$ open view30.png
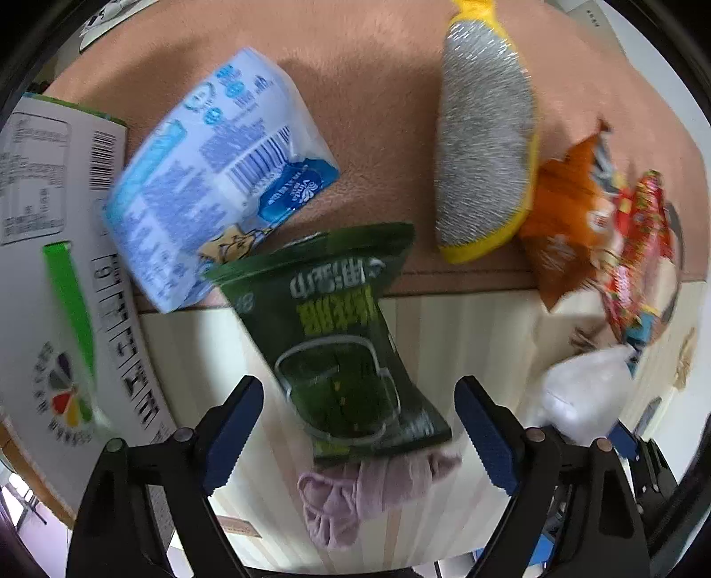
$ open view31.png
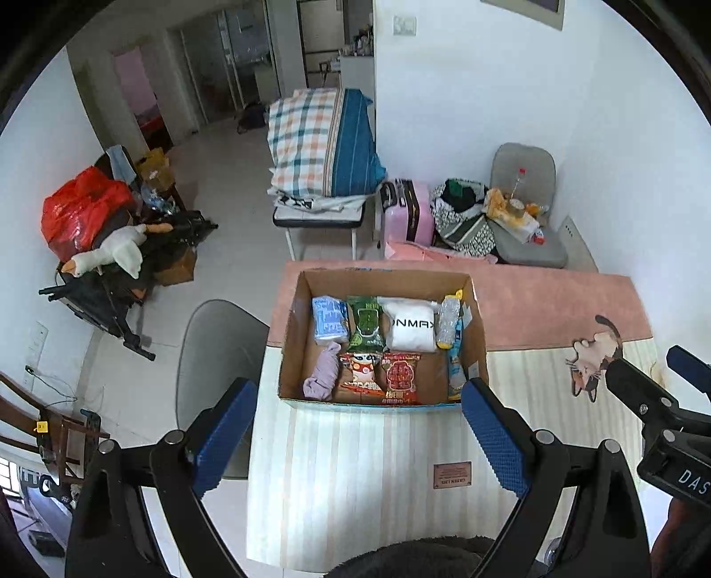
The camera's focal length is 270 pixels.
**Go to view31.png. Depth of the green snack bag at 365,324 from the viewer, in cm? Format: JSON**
{"estimate_cm": 52.8}

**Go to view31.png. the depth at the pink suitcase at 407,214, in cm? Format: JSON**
{"estimate_cm": 112.5}

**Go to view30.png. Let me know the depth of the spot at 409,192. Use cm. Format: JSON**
{"estimate_cm": 9.7}

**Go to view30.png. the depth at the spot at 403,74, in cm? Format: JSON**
{"estimate_cm": 8.1}

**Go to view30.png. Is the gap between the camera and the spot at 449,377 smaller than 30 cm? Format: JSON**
{"estimate": true}

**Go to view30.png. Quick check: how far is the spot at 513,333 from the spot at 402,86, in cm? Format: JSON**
{"estimate_cm": 12.2}

